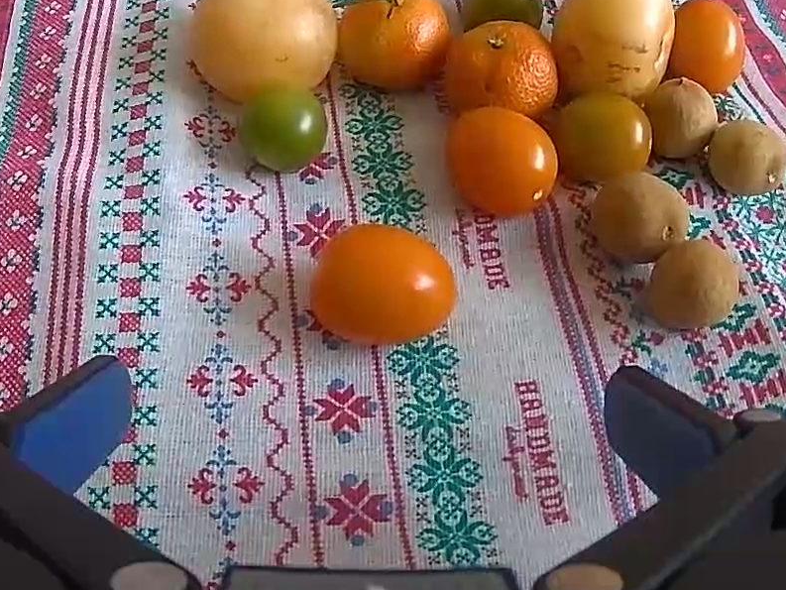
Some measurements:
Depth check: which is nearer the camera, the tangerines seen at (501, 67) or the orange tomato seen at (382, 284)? The orange tomato.
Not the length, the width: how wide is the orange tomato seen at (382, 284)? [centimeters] 3.8 centimeters.
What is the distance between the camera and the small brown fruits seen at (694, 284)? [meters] 0.187 meters.
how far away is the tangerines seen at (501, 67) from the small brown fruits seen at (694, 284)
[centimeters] 8.8 centimeters.
